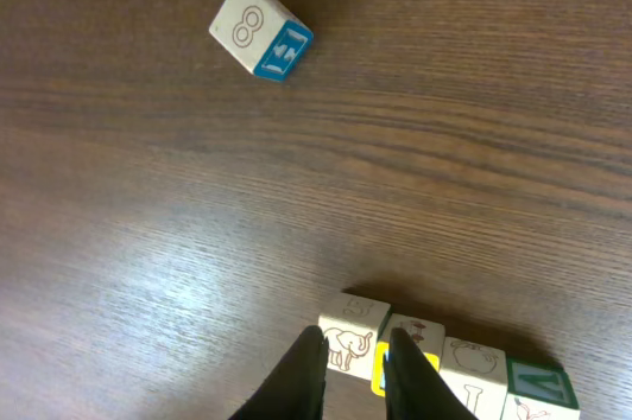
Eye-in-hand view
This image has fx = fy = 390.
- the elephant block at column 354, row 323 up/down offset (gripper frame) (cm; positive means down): 5.8
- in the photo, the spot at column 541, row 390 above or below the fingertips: below
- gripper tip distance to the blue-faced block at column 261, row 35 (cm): 14.2
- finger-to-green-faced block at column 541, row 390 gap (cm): 12.2
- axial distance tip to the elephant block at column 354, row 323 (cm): 7.4
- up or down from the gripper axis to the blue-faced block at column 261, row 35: up
